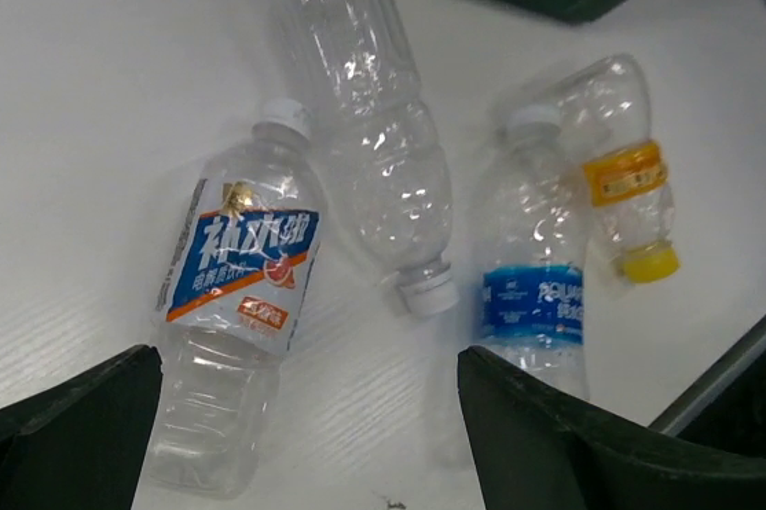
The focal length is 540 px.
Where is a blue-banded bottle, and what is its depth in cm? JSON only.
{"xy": [532, 289], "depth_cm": 29.5}
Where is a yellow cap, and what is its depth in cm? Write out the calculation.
Location: (649, 263)
Endpoints: (647, 248), (654, 281)
Span in pixels = √((654 - 647)² + (281 - 248)²) = 34 px
True span ≈ 2.2 cm
Distance from the camera = focal length · true span / span in pixels = 540 · 2.2 / 34 = 34.9 cm
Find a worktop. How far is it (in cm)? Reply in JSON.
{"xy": [25, 124], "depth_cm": 27.6}
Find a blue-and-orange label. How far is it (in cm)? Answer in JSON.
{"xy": [235, 323], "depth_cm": 23.4}
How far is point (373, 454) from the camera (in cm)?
31.0
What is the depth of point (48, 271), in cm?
27.0
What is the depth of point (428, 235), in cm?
30.5
